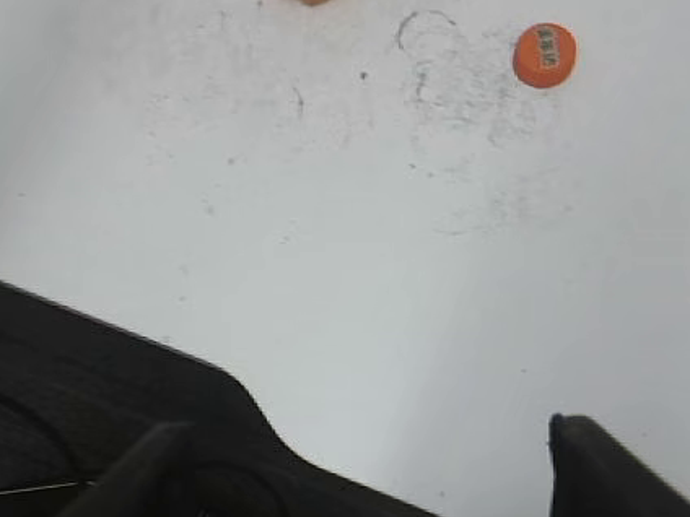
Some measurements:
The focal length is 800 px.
Question: How far do the fingertips need to slide left or right to match up with the orange disc seen at (545,51) (inches)? Use a full sentence.
Answer: The off-center distance of the orange disc seen at (545,51) from the gripper centerline is 3.4 in to the right.

Question: In the direction the gripper is pointing, how far off is the orange disc seen at (545,51) (inches)? Use a full sentence.
Answer: The remaining forward travel before the fingers are even with the orange disc seen at (545,51) is 11.7 in.

